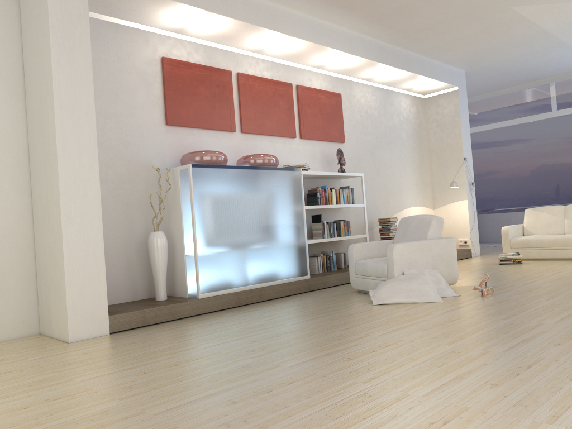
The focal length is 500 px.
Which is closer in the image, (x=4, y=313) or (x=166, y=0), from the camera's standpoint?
(x=4, y=313)

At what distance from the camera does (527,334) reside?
3322mm

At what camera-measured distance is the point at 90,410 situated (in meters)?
2.46

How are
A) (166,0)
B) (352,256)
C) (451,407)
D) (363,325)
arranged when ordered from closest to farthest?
(451,407)
(363,325)
(166,0)
(352,256)

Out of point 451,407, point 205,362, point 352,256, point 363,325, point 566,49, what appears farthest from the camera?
point 566,49

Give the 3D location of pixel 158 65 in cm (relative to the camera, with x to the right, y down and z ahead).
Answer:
(-147, -172, 571)

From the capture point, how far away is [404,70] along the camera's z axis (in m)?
8.08

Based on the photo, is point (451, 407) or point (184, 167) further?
point (184, 167)

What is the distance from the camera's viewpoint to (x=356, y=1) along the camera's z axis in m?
6.20

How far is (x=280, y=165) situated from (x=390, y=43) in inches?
108

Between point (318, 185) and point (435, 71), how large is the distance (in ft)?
10.8

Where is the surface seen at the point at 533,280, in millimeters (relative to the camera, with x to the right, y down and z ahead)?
(2871, 769, 5755)

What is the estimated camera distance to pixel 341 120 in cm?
793

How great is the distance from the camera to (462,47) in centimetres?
820

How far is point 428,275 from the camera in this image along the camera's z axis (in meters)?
5.08

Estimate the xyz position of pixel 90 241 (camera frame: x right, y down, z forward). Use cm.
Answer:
(-171, 23, 432)

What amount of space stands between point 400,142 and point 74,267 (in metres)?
6.53

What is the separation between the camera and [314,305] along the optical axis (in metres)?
5.12

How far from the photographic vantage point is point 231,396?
2.51 metres

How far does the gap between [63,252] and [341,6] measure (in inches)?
176

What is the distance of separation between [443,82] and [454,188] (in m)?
1.98

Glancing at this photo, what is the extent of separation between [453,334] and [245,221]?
279 centimetres

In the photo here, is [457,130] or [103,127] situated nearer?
[103,127]
